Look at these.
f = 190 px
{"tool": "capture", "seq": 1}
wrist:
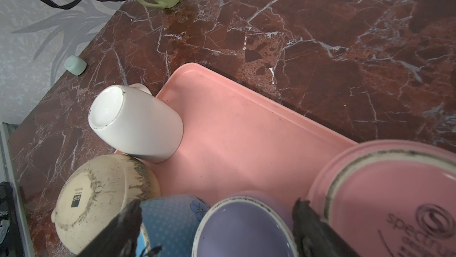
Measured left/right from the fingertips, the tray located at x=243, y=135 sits 3.6 cm to the right.
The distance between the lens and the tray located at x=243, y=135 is 24.7 cm.
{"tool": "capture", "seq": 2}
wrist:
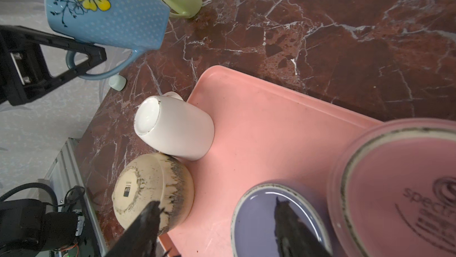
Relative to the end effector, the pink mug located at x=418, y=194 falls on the right.
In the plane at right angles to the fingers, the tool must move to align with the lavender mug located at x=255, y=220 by 3.1 cm to the right and 5.9 cm down.
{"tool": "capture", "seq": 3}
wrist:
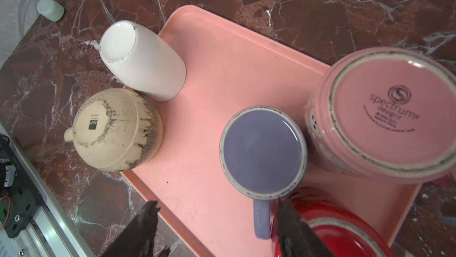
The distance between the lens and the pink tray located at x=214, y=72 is 29.1 cm.
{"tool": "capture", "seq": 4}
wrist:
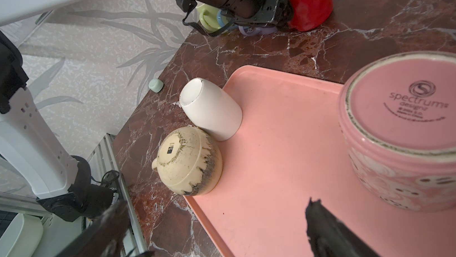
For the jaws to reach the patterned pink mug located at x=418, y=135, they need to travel 12.3 cm to the right, 1.9 cm up and 3.3 cm forward.
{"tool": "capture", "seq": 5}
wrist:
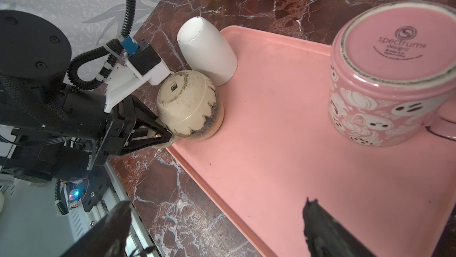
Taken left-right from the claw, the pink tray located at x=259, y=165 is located 5.9 cm to the right.
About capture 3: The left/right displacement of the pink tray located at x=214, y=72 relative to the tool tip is 0.3 cm to the left.
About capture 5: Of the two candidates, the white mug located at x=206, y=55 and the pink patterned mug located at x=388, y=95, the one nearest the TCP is the pink patterned mug.
